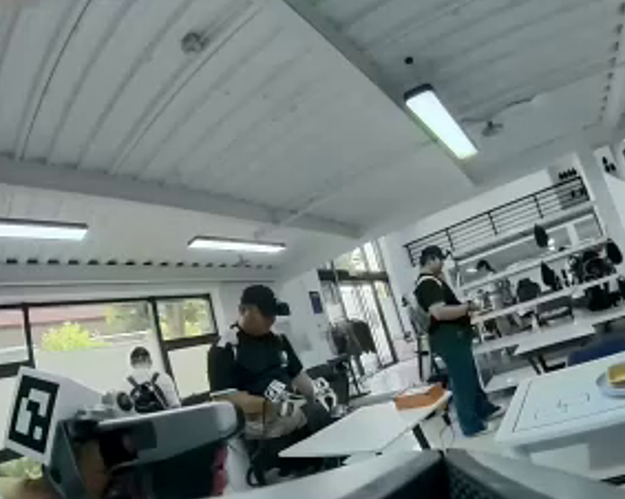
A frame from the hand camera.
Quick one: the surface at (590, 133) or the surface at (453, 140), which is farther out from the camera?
the surface at (590, 133)
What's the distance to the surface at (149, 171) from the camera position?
2.85 metres
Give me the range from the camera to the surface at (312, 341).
5.41 metres
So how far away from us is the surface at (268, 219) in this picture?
3.93 metres
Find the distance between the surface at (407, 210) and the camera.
4.63 metres
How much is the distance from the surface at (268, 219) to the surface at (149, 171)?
1.41 metres
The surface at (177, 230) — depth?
4.05 metres
